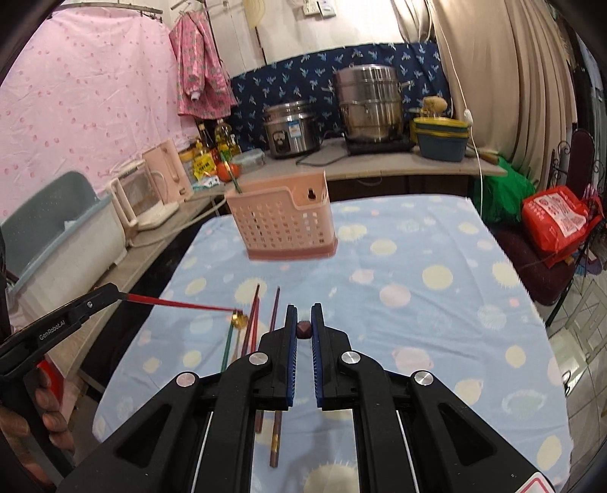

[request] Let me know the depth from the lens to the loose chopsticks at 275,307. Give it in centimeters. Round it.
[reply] 37 centimetres
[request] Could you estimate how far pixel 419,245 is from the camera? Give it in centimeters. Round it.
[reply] 41 centimetres
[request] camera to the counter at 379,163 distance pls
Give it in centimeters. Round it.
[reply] 76 centimetres
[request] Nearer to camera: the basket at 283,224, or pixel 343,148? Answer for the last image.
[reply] The basket at 283,224
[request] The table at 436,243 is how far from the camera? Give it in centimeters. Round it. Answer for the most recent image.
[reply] 40 centimetres
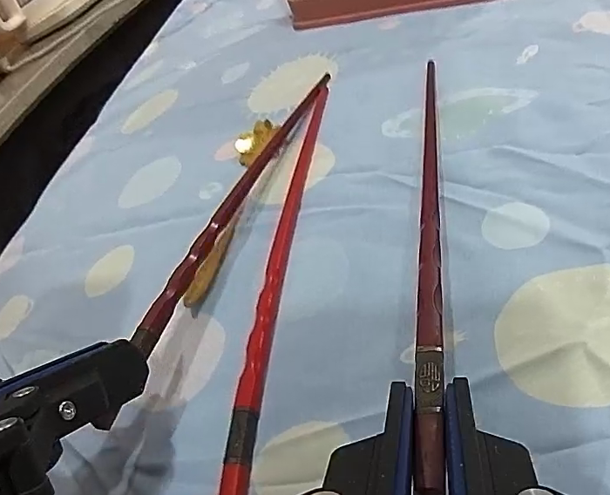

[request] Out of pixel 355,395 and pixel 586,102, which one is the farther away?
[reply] Pixel 586,102
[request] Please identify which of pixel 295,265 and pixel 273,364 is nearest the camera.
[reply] Pixel 273,364
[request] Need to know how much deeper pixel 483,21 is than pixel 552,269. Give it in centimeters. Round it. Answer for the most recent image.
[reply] 14 centimetres
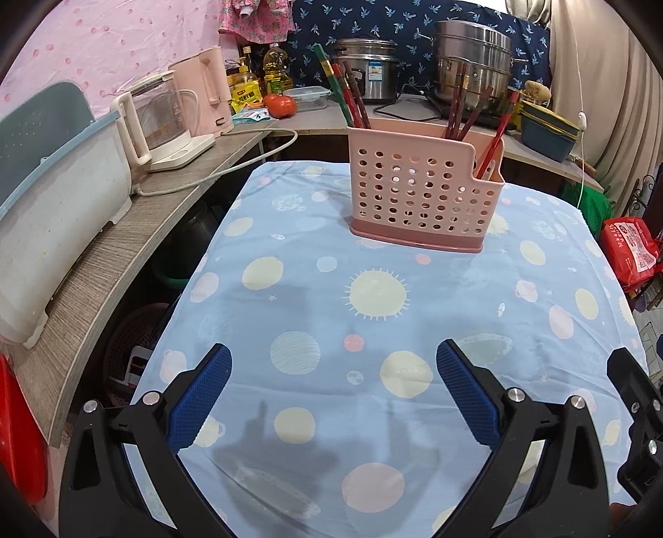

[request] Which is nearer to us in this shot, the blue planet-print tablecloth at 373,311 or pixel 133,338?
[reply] The blue planet-print tablecloth at 373,311
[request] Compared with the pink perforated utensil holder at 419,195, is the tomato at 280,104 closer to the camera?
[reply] No
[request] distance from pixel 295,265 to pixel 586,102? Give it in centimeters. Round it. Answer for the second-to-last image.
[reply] 15 centimetres
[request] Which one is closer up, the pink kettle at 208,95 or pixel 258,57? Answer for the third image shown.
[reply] The pink kettle at 208,95
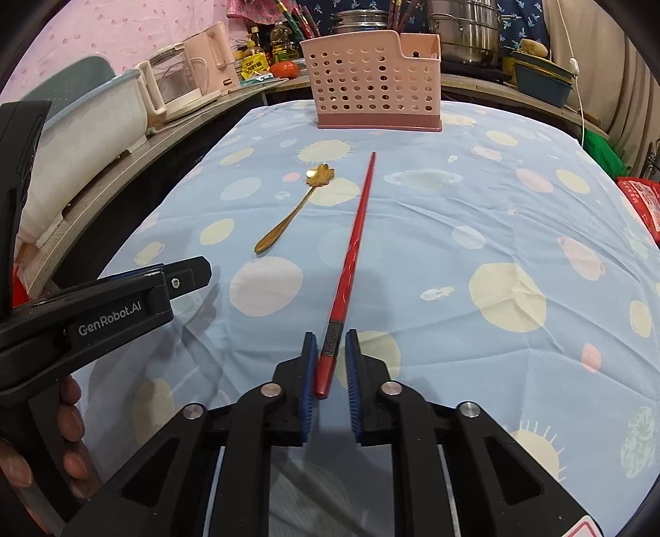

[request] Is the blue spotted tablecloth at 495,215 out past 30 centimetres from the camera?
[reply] No
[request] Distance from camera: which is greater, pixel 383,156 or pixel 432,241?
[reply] Pixel 383,156
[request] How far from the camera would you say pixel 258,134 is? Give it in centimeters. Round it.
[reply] 38 centimetres
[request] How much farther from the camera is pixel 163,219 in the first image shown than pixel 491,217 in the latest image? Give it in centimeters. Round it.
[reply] 48 centimetres
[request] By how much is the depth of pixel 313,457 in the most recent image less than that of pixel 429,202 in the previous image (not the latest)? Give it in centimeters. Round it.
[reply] 18 centimetres
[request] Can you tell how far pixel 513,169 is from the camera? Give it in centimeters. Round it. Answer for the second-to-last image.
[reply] 64 centimetres
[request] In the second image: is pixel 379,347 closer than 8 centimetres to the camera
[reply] No
